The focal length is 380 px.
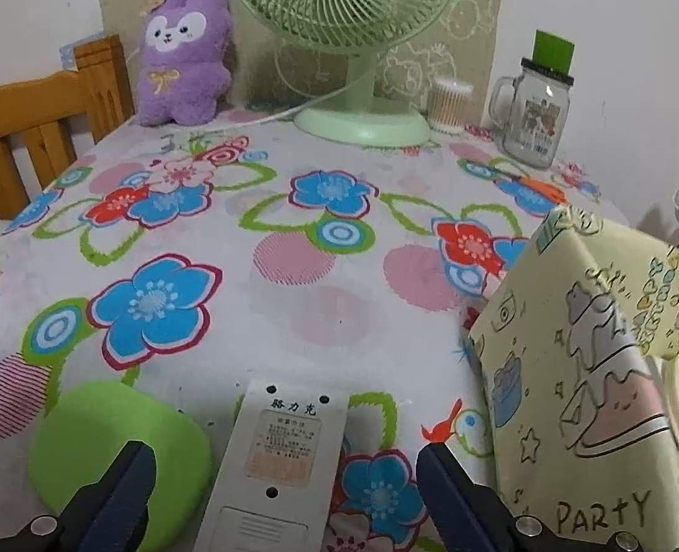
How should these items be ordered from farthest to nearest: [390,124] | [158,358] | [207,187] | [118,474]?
[390,124] → [207,187] → [158,358] → [118,474]

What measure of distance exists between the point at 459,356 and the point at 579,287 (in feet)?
0.334

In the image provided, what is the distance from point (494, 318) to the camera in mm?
174

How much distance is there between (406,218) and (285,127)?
0.234m

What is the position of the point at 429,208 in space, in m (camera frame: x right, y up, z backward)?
(0.078, 0.059, -0.322)

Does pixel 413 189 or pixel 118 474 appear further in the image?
pixel 413 189

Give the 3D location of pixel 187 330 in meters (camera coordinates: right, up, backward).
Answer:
(-0.084, -0.029, -0.198)

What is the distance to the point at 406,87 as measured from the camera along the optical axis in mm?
540

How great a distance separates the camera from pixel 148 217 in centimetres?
28.3

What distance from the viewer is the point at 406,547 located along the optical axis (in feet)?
0.405

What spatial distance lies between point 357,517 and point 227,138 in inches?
16.19

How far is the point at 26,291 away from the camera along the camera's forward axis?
0.690 ft

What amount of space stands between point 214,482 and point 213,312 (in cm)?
10.0

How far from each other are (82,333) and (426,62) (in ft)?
1.847

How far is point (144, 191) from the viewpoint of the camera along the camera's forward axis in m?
0.316

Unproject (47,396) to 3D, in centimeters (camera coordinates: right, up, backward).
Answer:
(-15.6, -5.9, -15.4)

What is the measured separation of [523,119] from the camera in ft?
1.396

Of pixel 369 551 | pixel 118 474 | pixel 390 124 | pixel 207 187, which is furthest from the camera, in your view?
pixel 390 124

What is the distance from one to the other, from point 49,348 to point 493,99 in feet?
2.075

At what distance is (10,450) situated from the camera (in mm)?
125

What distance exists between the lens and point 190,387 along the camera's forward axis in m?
0.170

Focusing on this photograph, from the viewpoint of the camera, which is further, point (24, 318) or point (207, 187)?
point (207, 187)

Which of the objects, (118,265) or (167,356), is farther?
(118,265)
